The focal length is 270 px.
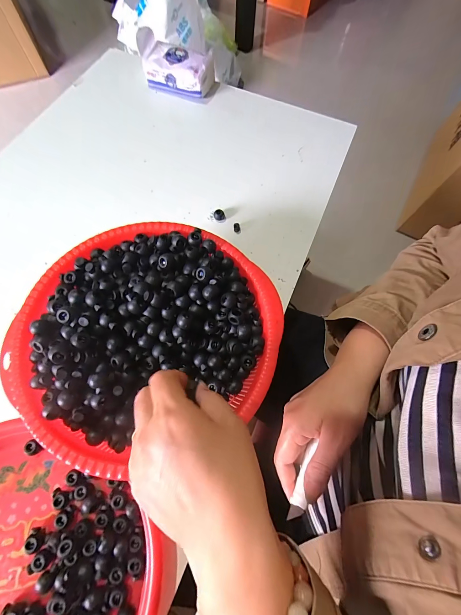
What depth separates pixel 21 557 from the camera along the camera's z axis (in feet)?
0.822

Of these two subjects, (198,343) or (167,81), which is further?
(167,81)

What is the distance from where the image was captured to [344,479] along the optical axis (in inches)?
10.06

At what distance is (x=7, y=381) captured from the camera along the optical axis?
225 millimetres

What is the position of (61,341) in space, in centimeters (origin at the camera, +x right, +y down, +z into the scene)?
(-14.8, 3.0, 23.5)

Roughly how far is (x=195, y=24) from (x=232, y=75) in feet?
0.811

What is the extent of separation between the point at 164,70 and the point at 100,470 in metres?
0.593

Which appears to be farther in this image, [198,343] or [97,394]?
[198,343]

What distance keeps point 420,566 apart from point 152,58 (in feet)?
2.258

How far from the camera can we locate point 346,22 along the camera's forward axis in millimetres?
1699

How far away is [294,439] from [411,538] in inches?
4.28

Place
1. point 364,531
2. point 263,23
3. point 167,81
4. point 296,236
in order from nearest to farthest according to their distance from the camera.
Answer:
point 364,531
point 296,236
point 167,81
point 263,23

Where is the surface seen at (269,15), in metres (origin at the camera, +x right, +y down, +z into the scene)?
(0.236, -1.767, 1.630)

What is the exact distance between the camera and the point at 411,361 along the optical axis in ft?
0.566

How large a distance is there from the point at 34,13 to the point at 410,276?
267.1 centimetres

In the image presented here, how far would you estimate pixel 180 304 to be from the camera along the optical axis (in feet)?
0.840

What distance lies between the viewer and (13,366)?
0.756ft

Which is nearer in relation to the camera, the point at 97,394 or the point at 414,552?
the point at 414,552

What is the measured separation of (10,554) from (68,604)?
74 millimetres

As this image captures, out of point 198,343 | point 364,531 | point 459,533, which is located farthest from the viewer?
point 198,343

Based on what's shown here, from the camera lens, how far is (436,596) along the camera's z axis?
0.124m

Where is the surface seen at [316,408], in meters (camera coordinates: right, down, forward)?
(0.077, 0.091, 0.240)

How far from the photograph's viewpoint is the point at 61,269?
267 mm
